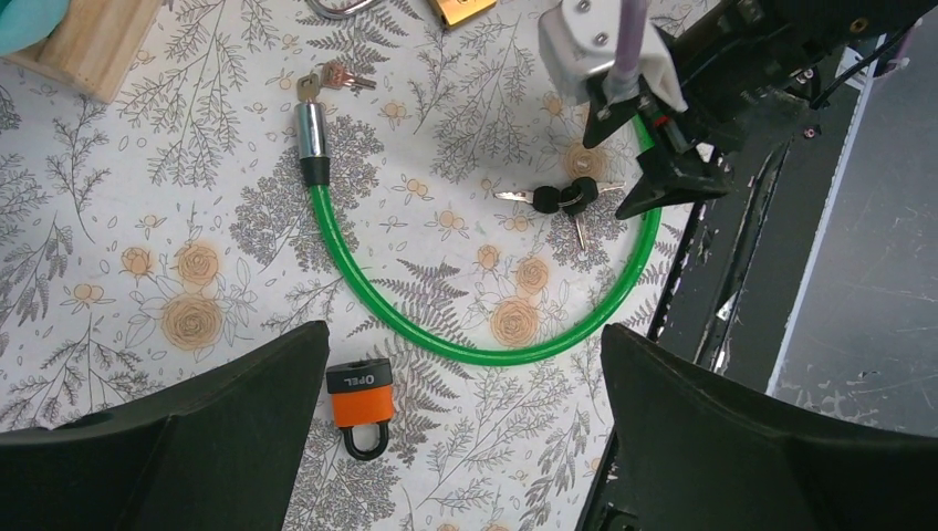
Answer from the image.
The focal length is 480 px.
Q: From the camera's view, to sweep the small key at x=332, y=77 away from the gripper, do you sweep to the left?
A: yes
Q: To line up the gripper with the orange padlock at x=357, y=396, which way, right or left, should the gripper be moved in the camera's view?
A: left
